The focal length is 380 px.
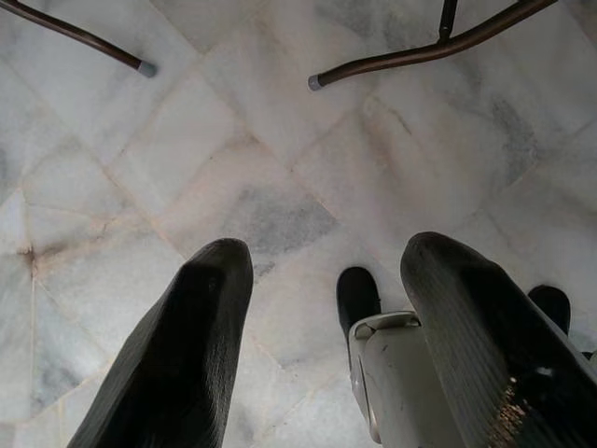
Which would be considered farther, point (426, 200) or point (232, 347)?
point (426, 200)

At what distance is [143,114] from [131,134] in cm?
4.5

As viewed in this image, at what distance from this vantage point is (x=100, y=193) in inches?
28.63

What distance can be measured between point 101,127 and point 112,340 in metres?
0.41

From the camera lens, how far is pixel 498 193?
664 millimetres

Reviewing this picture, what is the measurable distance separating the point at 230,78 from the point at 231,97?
3.7cm

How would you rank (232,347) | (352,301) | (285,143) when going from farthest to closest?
1. (285,143)
2. (352,301)
3. (232,347)

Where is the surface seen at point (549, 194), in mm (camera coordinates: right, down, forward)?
(429, -50, 657)

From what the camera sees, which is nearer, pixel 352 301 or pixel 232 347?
pixel 232 347

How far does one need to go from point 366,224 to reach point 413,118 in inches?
8.27

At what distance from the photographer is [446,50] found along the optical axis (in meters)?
0.54

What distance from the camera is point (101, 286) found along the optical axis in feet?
2.34

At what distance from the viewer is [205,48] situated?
2.385ft

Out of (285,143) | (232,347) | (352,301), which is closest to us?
(232,347)

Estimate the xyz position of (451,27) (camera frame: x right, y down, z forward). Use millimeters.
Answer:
(214, -283, 547)

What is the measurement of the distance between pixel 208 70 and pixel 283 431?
2.210 feet

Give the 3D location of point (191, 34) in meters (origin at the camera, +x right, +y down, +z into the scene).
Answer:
(-0.214, -0.366, 0.733)

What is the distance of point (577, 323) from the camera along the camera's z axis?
25.17 inches

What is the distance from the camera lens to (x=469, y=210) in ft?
2.18

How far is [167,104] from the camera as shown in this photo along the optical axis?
725 millimetres

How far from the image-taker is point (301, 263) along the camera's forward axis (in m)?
0.68

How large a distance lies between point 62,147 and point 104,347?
1.301ft

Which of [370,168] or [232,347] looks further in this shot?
[370,168]
